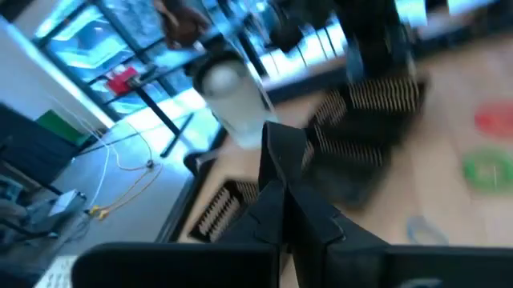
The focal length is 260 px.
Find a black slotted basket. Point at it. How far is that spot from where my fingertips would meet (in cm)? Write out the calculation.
Where the fingertips would meet: pixel (282, 191), depth ~ 11.0 cm
Black slotted basket: pixel (236, 196), depth ~ 43.2 cm
Forward = object depth - fingertip depth = 43.2 - 11.0 = 32.2 cm
Right of the fingertips ~ -4.8 cm
Down from the fingertips ~ 6.4 cm
Distance = sqrt(forward**2 + right**2 + down**2) = sqrt(32.2**2 + (-4.8)**2 + 6.4**2) = 33.2 cm
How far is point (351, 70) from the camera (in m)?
0.527
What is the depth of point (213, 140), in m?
0.618
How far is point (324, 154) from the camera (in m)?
0.431
